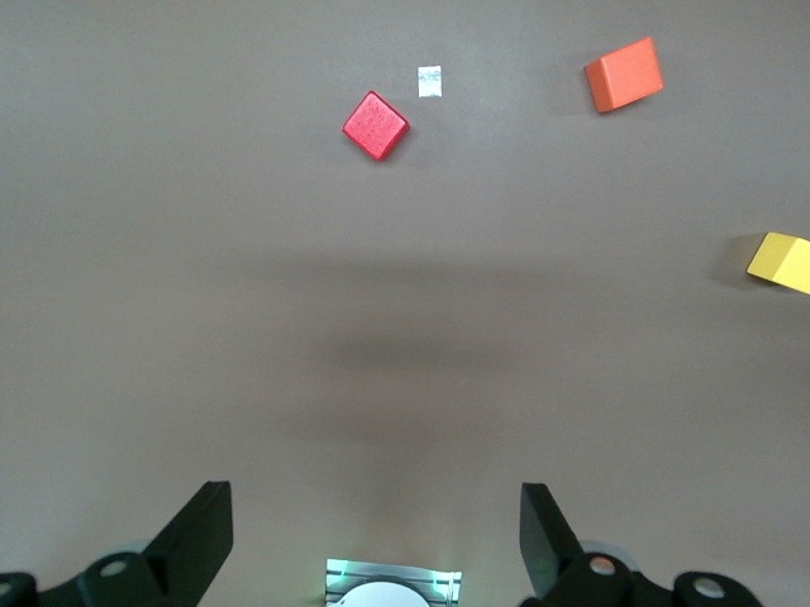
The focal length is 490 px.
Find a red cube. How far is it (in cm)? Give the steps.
Position in the image: (376, 127)
Edges: (354, 109), (396, 144)
Span in pixels = √((396 - 354)² + (144 - 109)²) = 55 px
True span ≈ 5.3 cm
Depth = focal length × true span / span in pixels = 490 × 5.3 / 55 = 47.2 cm
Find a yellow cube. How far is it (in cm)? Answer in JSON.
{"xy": [780, 262], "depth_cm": 51.3}
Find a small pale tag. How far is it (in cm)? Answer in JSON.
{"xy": [430, 82], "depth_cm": 51.2}
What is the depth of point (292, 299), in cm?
59.2
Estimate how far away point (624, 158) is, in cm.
52.6
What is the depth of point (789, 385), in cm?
59.8
